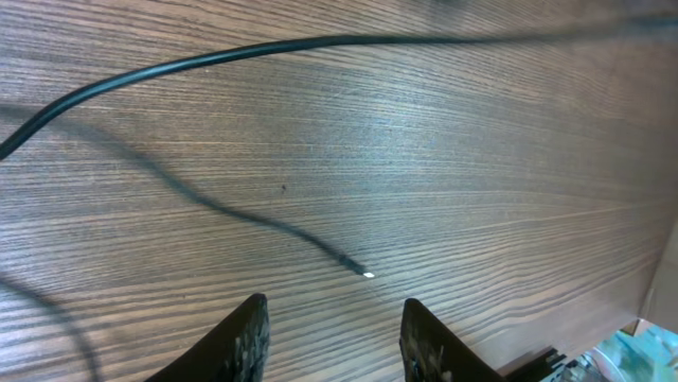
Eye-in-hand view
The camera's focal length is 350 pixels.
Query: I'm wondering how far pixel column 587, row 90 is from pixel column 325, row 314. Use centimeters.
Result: 35.6
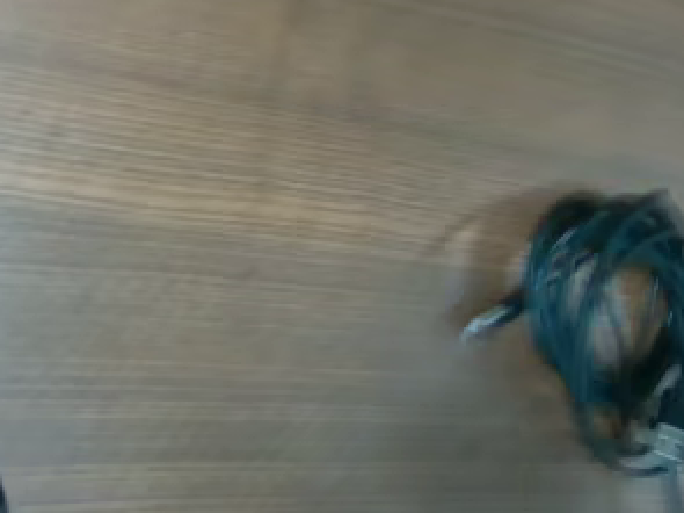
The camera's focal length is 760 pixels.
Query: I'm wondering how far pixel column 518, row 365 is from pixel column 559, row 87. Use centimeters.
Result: 12.6
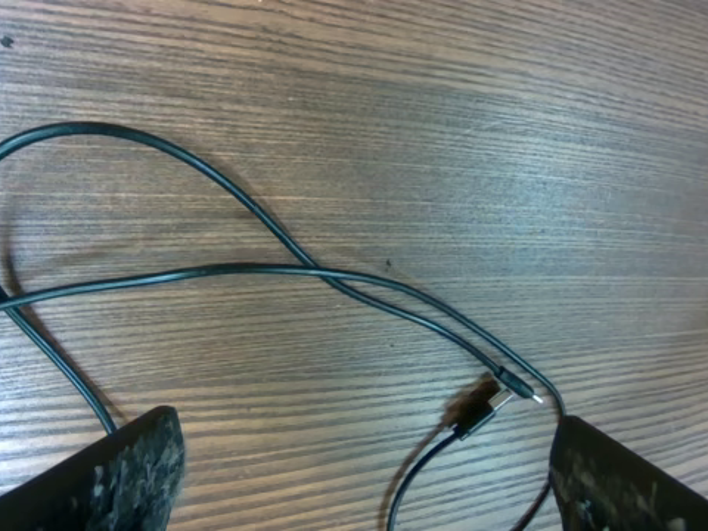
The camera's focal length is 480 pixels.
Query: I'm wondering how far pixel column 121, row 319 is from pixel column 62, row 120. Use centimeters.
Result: 6.7
